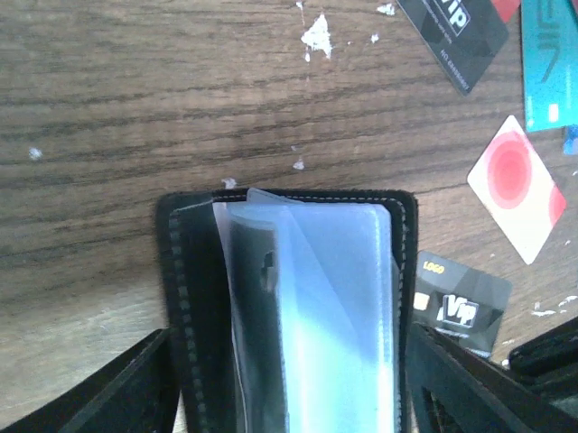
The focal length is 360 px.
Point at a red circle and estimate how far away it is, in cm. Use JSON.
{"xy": [510, 162], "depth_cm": 21.8}
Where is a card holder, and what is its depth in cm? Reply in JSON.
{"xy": [191, 298], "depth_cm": 8.6}
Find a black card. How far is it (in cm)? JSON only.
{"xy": [464, 32], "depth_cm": 19.3}
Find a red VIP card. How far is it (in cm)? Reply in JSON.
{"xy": [510, 180], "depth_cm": 21.9}
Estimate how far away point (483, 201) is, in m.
0.211
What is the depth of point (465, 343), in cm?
21.6
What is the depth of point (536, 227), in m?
0.234
